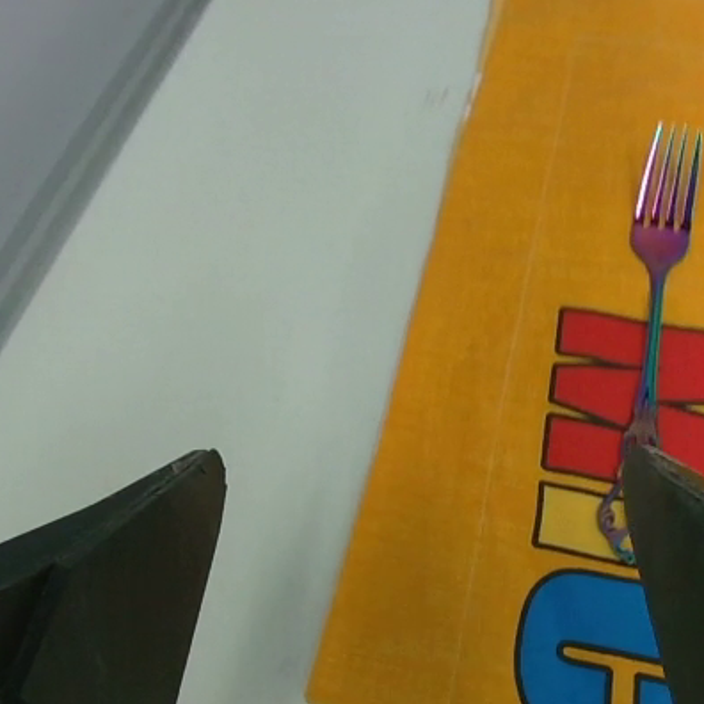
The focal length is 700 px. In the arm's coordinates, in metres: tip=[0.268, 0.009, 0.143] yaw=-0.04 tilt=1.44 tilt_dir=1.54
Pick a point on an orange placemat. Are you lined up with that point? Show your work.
Orange placemat: pixel (488, 630)
Going straight down, the gripper lands at: (434, 607)
Gap right in the image ≈ 0.019 m
Gap up in the image ≈ -0.008 m
Image right, in the arm's axes = (cos(yaw), sin(yaw)) = (cos(-0.04), sin(-0.04)) = (0.999, -0.040)
Image up, in the arm's axes = (-sin(yaw), cos(yaw)) = (0.040, 0.999)
Move = gap right × image right + gap up × image up = 0.019 × (0.999, -0.040) + (-0.008) × (0.040, 0.999) = (0.019, -0.009) m
New position = tip + move = (0.268, 0.009) + (0.019, -0.009) = (0.287, 0.000) m
Distance to move = √(0.019² + (-0.009)²) = 0.021 m
Lined up (within 0.02 m)? 0.021 ≥ 0.02, so no
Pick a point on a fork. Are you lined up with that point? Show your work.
Fork: pixel (658, 239)
Going straight down, the gripper lands at: (434, 607)
Gap right in the image ≈ 0.105 m
Gap up in the image ≈ 0.163 m
Image right, in the arm's axes = (cos(yaw), sin(yaw)) = (cos(-0.04), sin(-0.04)) = (0.999, -0.040)
Image up, in the arm's axes = (-sin(yaw), cos(yaw)) = (0.040, 0.999)
Move = gap right × image right + gap up × image up = 0.105 × (0.999, -0.040) + 0.163 × (0.040, 0.999) = (0.111, 0.159) m
New position = tip + move = (0.268, 0.009) + (0.111, 0.159) = (0.379, 0.168) m
Distance to move = √(0.111² + 0.159²) = 0.194 m
Lined up (within 0.02 m)? 0.194 ≥ 0.02, so no
